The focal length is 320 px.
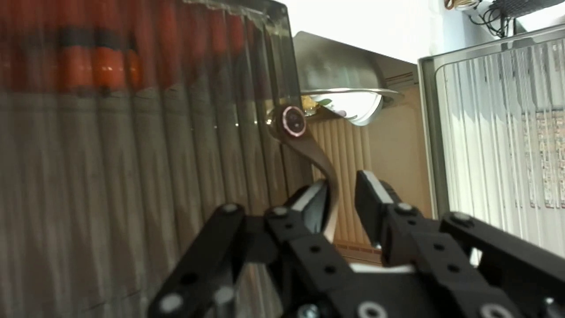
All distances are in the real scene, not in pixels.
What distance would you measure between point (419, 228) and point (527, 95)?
0.218m

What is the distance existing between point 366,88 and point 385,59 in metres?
0.055

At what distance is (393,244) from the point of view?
4.29 inches

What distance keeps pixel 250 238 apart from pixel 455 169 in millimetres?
247

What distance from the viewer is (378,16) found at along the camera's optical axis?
0.251m

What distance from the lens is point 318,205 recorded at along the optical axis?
0.140 m

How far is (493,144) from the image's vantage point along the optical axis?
27.5 cm

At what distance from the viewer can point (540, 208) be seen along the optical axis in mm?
260

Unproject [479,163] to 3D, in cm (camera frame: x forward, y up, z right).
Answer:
(28.1, -0.3, 17.0)

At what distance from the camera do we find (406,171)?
0.346 m

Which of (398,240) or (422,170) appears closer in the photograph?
(398,240)

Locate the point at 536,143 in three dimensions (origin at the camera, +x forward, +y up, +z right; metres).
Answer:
(0.258, 0.013, 0.201)

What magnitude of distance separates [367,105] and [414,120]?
0.250ft

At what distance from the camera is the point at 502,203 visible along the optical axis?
0.899 ft

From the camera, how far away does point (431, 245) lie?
0.098 m

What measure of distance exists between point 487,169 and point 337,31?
0.582 ft

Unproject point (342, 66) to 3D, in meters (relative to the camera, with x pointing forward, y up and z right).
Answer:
(0.257, 0.074, 0.047)

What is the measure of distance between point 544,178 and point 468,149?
58 millimetres

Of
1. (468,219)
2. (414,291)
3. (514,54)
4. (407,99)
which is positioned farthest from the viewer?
(407,99)

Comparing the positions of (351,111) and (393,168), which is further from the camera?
(393,168)

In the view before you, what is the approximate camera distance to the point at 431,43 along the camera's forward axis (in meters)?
0.298

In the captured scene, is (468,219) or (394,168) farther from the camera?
(394,168)

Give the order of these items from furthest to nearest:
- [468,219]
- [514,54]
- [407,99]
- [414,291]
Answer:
[407,99]
[514,54]
[468,219]
[414,291]
